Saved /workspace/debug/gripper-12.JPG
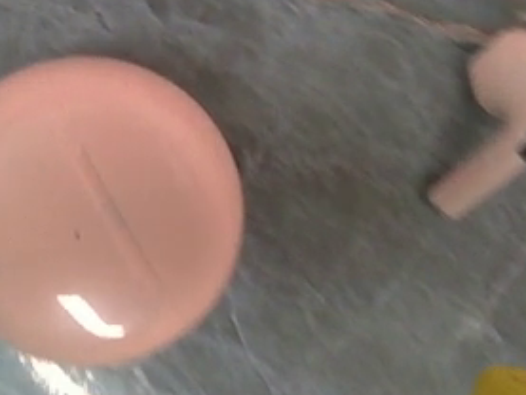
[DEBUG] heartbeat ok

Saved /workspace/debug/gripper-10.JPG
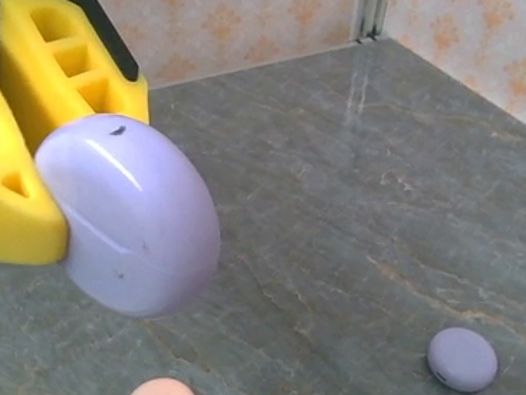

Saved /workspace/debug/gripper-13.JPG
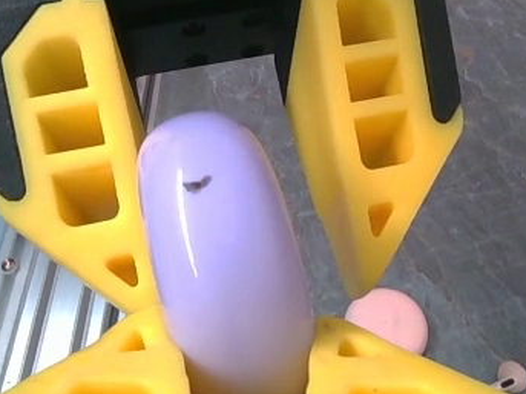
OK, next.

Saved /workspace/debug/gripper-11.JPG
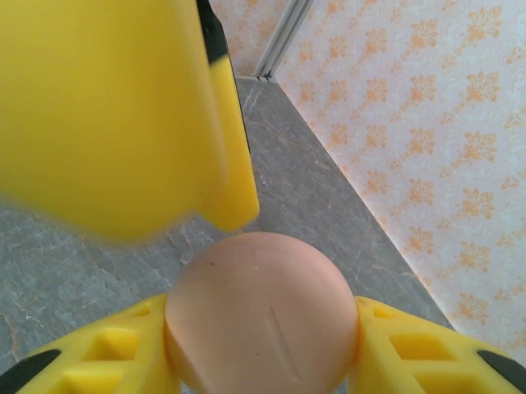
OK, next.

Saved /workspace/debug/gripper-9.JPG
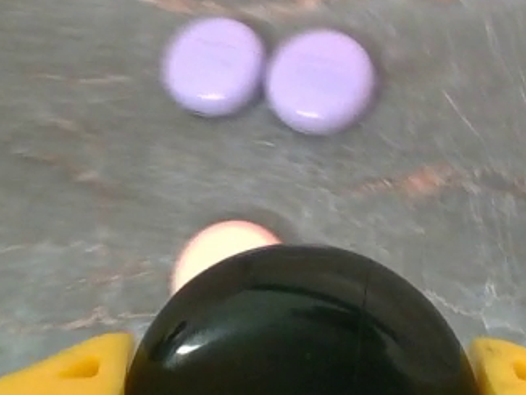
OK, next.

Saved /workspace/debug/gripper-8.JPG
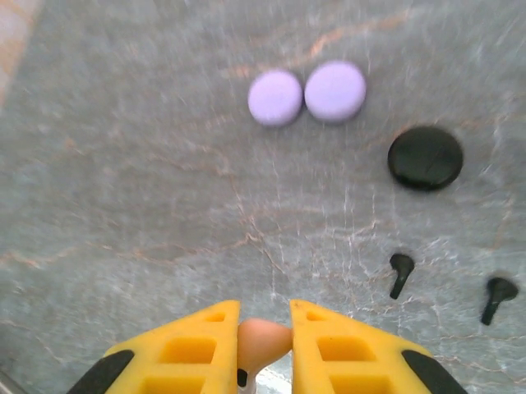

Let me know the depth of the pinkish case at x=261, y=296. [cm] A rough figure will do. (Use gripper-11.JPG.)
7
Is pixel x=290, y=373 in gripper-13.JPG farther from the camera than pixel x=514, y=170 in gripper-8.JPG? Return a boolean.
False
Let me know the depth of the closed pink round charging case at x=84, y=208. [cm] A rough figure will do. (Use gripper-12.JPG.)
11
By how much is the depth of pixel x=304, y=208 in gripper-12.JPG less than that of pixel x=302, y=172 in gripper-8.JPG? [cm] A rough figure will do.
14
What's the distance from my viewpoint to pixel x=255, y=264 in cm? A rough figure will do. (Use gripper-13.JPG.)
8
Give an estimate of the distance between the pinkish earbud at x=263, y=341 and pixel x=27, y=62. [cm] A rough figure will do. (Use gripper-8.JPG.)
56
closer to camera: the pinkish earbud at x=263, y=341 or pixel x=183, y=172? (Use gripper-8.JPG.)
pinkish earbud at x=263, y=341
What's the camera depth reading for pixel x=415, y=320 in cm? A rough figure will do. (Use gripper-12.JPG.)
14
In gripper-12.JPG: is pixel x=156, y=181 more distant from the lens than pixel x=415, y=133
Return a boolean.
False
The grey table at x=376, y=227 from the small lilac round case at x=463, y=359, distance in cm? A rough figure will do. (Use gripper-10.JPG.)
16
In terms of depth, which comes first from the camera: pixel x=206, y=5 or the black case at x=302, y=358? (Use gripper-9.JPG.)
black case at x=302, y=358
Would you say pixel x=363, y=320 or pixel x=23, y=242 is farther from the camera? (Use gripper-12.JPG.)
pixel x=363, y=320
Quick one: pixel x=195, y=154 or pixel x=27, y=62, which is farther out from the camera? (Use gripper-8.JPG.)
pixel x=27, y=62
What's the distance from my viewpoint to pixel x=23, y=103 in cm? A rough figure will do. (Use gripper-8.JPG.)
45
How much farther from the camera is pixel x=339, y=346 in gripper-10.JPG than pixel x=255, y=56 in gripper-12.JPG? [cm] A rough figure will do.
31
